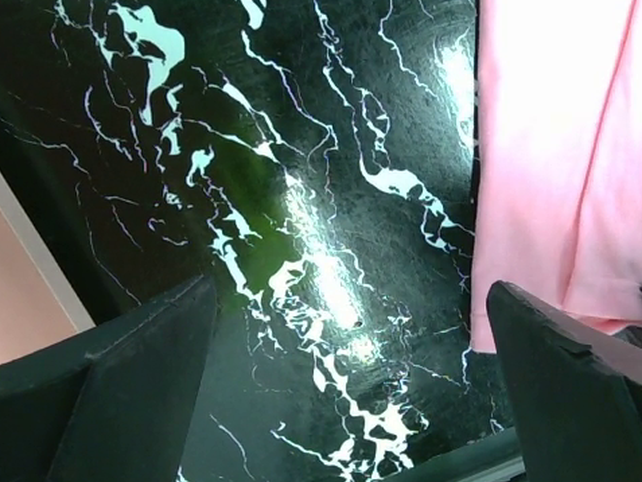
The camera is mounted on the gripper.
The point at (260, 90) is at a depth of 267 millimetres.
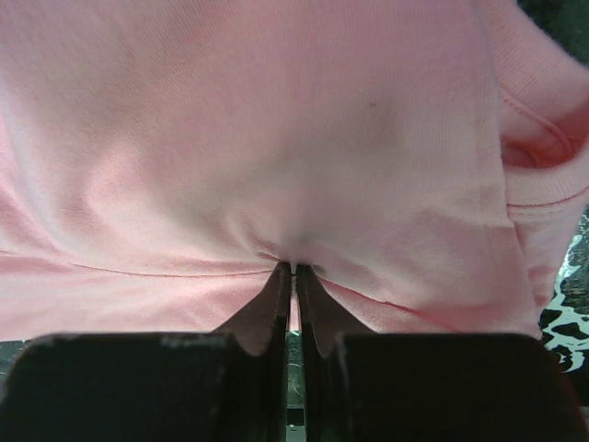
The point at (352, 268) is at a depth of 133 millimetres.
